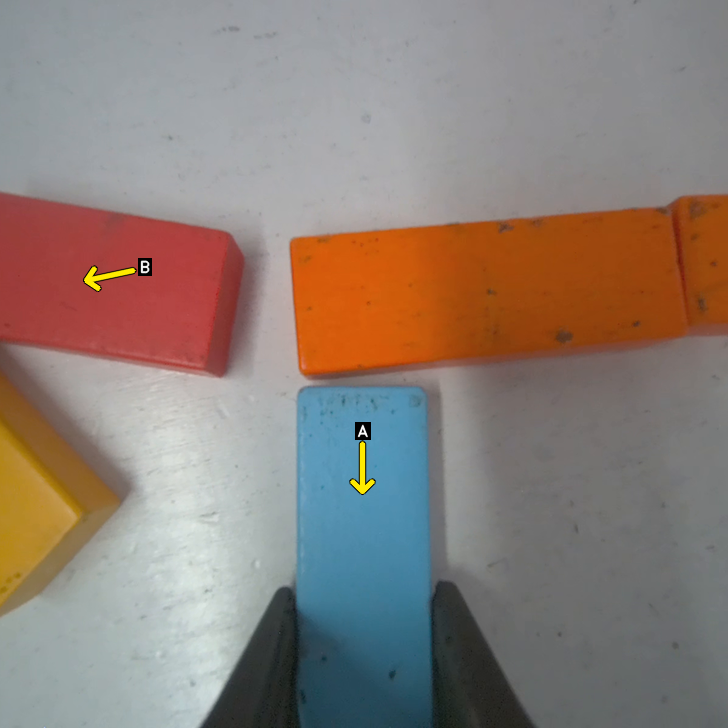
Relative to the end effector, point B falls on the left.
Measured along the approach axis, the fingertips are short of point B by 0.028 m.
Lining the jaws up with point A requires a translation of 0.001 m to the right and 0.030 m up.
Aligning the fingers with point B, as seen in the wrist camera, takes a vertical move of 0.065 m up.
